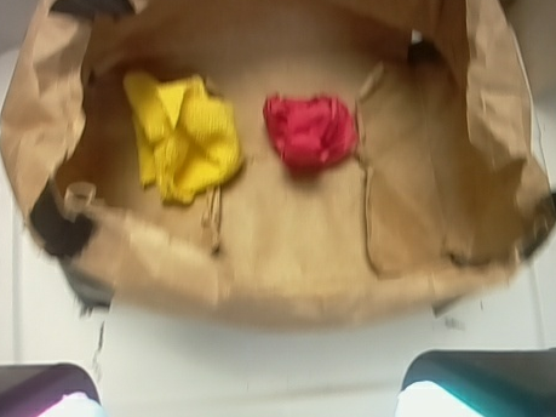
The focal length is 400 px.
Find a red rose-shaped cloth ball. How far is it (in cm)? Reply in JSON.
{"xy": [309, 131], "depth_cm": 23.8}
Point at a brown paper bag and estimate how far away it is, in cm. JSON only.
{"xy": [270, 298], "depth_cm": 13.6}
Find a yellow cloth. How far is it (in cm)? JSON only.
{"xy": [183, 135], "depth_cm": 24.0}
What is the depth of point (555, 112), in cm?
27.7
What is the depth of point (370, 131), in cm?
27.8
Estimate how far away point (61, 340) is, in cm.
26.1
